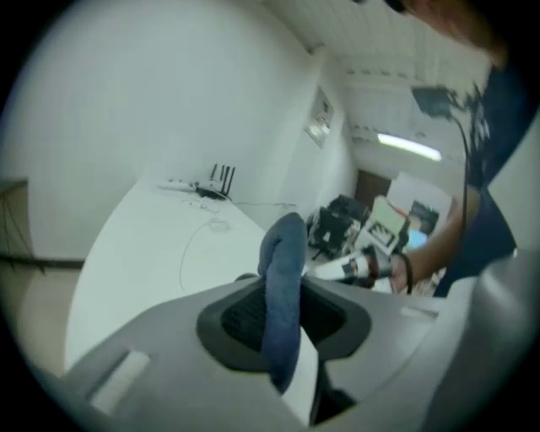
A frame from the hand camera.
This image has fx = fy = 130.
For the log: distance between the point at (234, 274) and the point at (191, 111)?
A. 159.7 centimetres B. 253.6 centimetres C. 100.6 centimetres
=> C
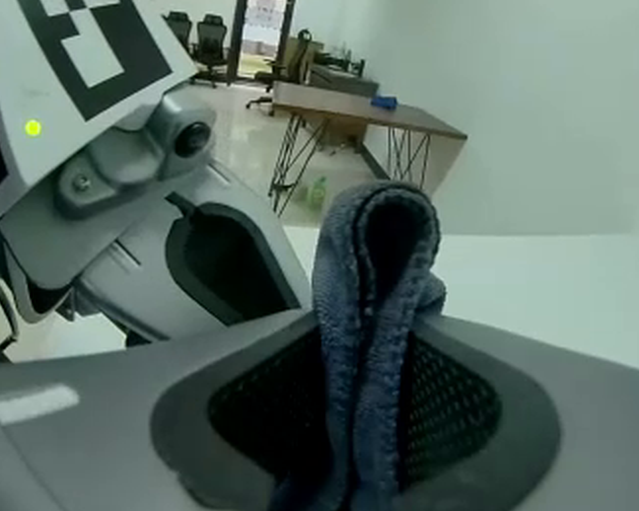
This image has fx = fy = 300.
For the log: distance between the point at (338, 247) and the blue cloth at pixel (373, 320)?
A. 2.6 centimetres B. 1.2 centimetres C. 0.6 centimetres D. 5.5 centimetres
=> A
